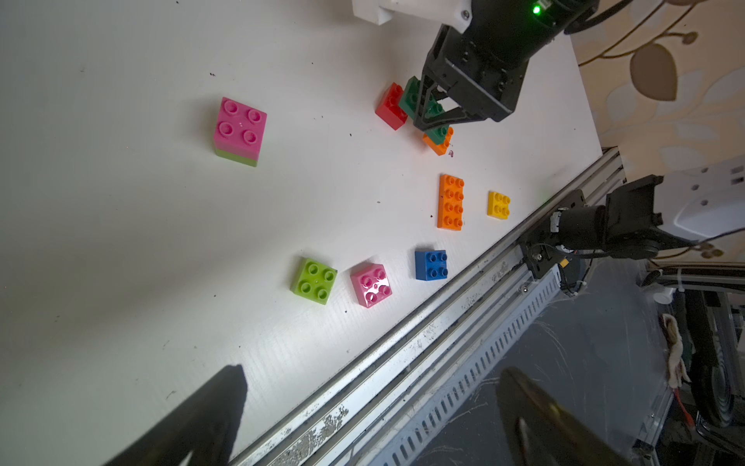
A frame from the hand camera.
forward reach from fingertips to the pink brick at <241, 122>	5.8 in
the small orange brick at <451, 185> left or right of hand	right
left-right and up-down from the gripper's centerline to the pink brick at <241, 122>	left by 3.8 in; up by 2.7 in
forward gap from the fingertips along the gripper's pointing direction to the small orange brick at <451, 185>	10.0 in
